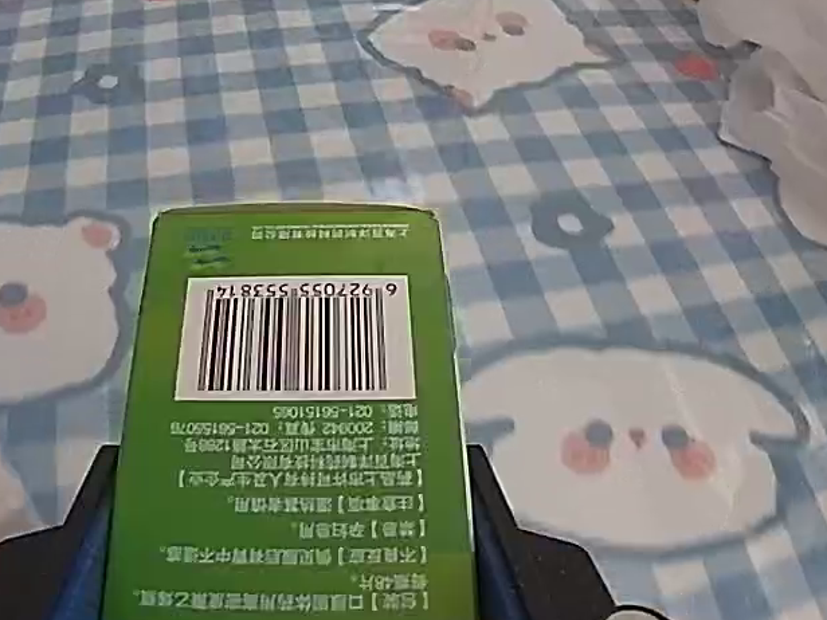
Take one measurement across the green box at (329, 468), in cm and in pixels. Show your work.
Real span ≈ 4.6 cm
Endpoints: (117, 468), (466, 468)
Span in pixels = 466 - 117 = 349 px
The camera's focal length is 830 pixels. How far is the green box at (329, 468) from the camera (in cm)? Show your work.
Depth = focal length · real span / span in pixels = 830 · 4.6 / 349 = 10.9 cm
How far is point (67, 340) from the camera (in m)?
0.242
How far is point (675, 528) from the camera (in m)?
0.198
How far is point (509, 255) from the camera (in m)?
0.264
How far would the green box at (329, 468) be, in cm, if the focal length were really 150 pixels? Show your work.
Depth = focal length · real span / span in pixels = 150 · 4.6 / 349 = 2.0 cm
